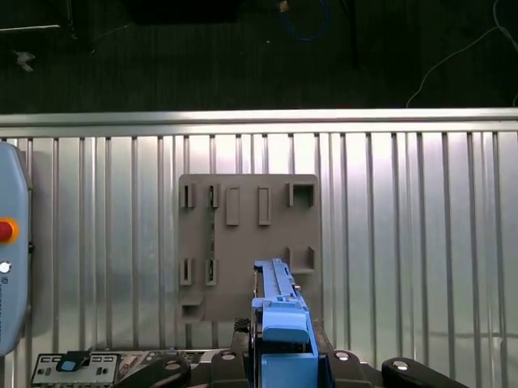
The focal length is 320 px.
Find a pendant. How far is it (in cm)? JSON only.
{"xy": [9, 250], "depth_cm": 43.2}
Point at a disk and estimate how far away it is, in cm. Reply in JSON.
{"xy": [279, 311], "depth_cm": 13.2}
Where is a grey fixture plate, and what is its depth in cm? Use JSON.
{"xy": [246, 242], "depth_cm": 47.1}
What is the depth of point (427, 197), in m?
0.49
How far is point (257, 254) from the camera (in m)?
0.47
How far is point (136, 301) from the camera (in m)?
0.48
